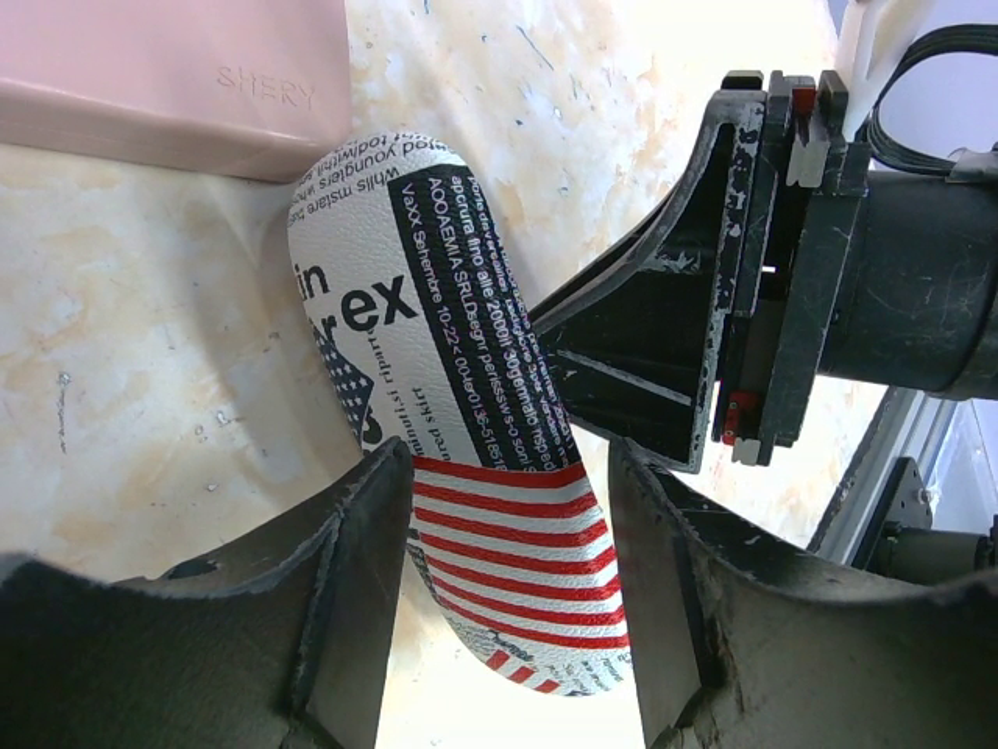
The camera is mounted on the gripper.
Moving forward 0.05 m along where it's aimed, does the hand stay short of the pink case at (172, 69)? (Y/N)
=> Y.
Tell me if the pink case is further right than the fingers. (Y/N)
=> N.
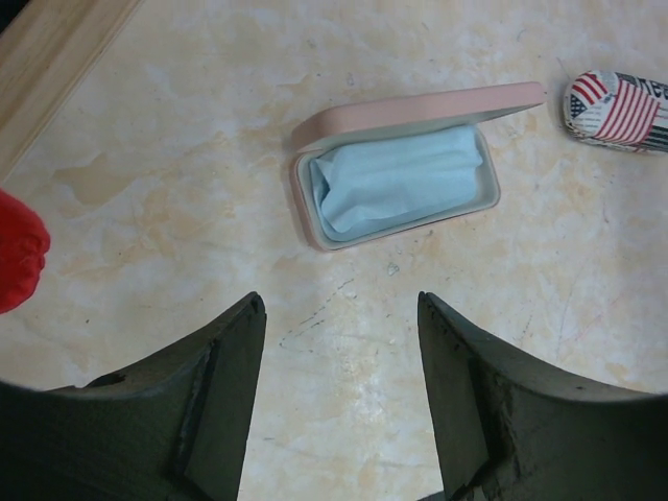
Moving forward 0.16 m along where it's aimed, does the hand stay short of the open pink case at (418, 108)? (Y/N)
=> N.
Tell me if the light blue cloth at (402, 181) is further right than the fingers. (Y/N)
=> Y.
